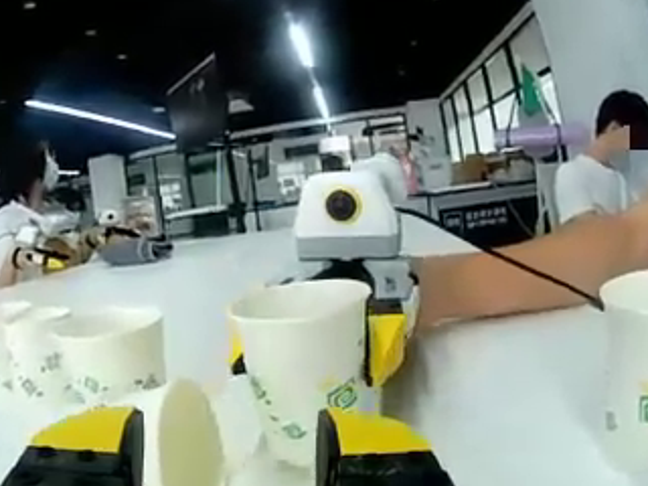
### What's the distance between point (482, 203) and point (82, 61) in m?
4.10

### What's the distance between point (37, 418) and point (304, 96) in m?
5.65

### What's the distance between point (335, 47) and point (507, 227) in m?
3.05

